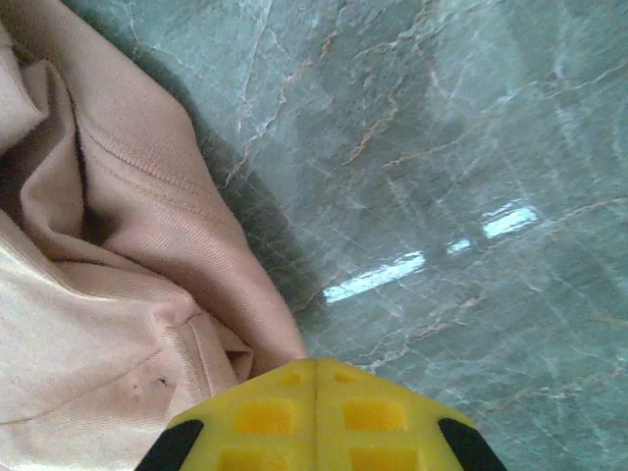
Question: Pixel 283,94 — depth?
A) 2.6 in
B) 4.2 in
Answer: B

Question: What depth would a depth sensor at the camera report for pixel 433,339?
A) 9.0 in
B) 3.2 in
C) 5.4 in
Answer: C

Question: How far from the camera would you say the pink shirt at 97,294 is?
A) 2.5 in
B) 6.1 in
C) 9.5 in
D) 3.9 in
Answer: D

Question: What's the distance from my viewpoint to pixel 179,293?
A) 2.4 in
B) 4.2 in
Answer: B

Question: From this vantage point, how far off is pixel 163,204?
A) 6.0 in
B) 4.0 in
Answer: B

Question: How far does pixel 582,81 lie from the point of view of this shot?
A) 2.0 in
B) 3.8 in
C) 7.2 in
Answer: B

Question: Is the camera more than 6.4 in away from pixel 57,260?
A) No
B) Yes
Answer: A

